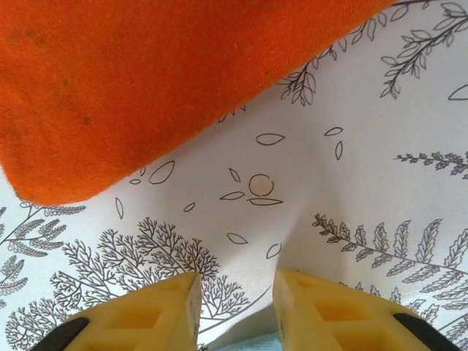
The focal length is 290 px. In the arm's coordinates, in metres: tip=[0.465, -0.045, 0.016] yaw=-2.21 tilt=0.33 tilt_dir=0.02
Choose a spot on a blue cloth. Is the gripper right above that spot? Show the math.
Blue cloth: at (272, 339)
Going straight down, the gripper lands at: (240, 281)
Gap right in the image ≈ 0.011 m
Gap up in the image ≈ -0.019 m
Image right, in the arm's axes = (cos(yaw), sin(yaw)) = (cos(-2.21), sin(-2.21)) = (-0.597, -0.803)
Image up, in the arm's axes = (-sin(yaw), cos(yaw)) = (0.803, -0.597)
Move = gap right * image right + gap up * image up = 0.011 * (-0.597, -0.803) + (-0.019) * (0.803, -0.597) = (-0.022, 0.003) m
New position = tip + move = (0.465, -0.045) + (-0.022, 0.003) = (0.443, -0.042) m
Distance to move = sqrt((-0.022)^2 + 0.003^2) = 0.022 m
Lined up (within 0.02 m)? 0.022 >= 0.02, so no
